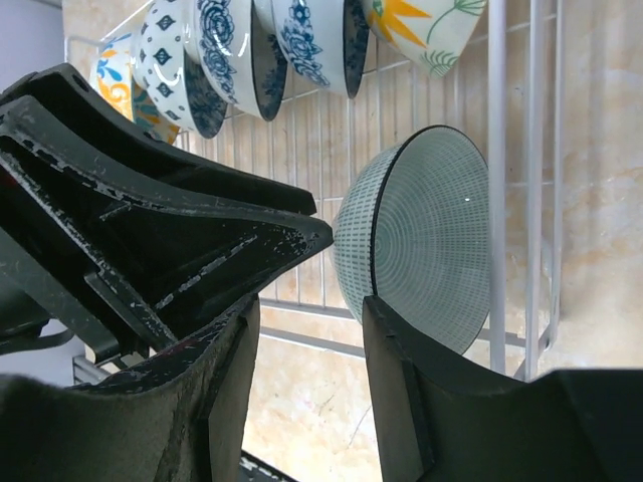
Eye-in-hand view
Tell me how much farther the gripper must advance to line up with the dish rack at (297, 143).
23.5 cm
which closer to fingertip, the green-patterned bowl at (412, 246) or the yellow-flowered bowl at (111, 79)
The green-patterned bowl
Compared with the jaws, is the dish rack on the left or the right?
Left
